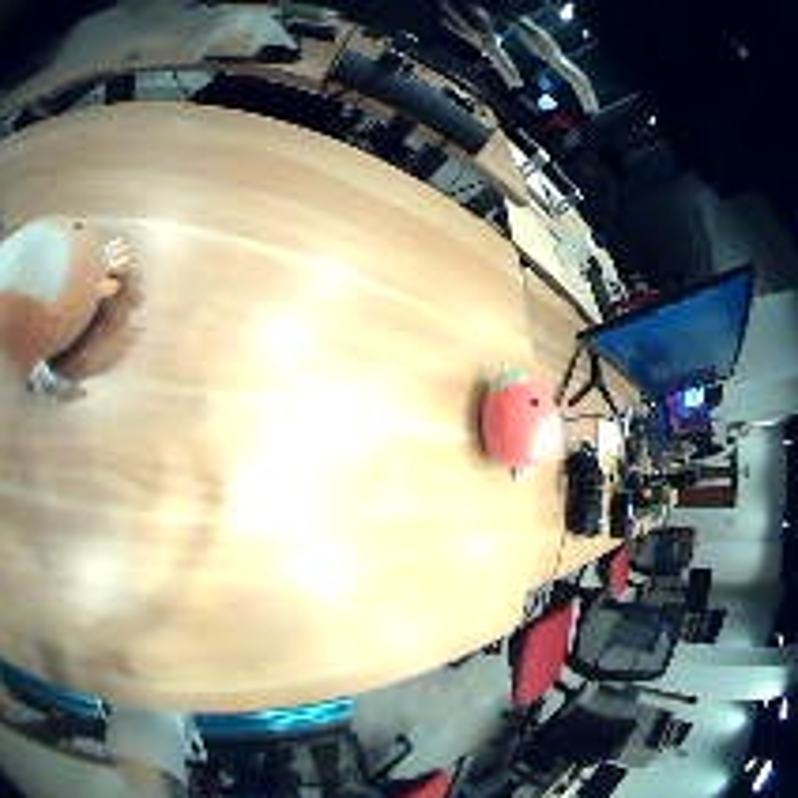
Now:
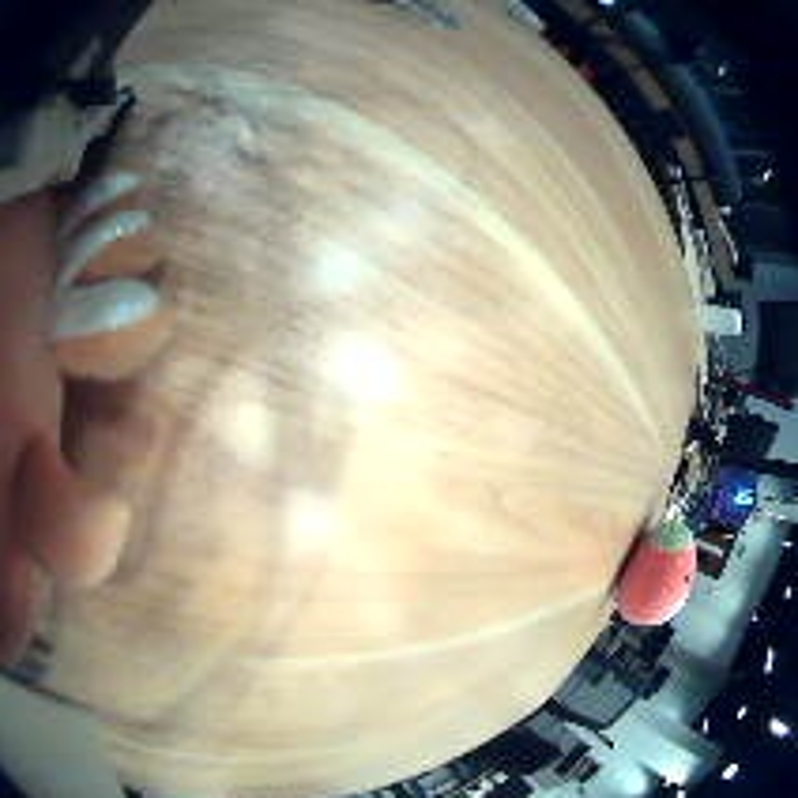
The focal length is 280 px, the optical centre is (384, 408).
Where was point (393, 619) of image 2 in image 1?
[203, 363]
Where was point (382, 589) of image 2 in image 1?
[196, 345]
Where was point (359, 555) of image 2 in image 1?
[186, 328]
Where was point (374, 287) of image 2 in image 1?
[187, 261]
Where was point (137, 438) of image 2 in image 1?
[130, 298]
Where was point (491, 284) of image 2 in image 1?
[226, 252]
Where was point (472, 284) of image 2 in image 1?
[218, 253]
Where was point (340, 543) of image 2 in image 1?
[179, 324]
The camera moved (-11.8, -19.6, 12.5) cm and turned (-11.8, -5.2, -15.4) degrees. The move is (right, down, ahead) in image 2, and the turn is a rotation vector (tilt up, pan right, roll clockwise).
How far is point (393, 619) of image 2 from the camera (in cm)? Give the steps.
Match in image 1: (203, 363)
Lens distortion: too large to triangulate
Depth by eye ≈ 8.6 cm
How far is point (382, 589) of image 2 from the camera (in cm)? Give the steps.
Match in image 1: (196, 345)
Lens distortion: too large to triangulate
Depth by eye ≈ 8.2 cm
